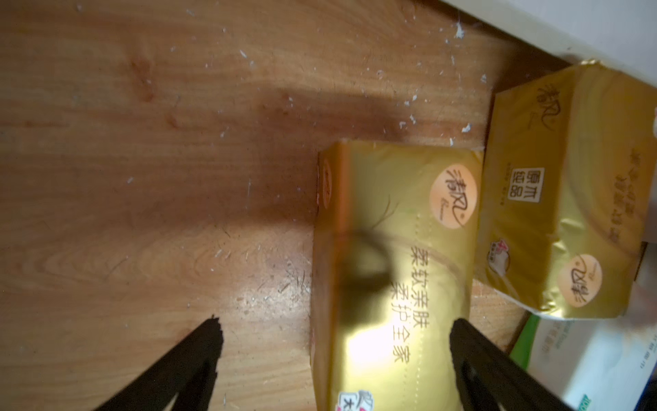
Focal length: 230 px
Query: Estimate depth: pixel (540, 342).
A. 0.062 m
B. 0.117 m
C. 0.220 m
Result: C
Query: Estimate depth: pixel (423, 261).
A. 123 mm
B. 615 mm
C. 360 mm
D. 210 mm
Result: A
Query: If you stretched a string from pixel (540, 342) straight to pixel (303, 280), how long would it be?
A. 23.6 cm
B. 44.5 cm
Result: A
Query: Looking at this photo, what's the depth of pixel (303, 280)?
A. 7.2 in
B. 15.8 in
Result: A
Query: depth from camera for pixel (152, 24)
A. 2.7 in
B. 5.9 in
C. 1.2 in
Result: B
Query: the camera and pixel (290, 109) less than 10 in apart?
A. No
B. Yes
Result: B
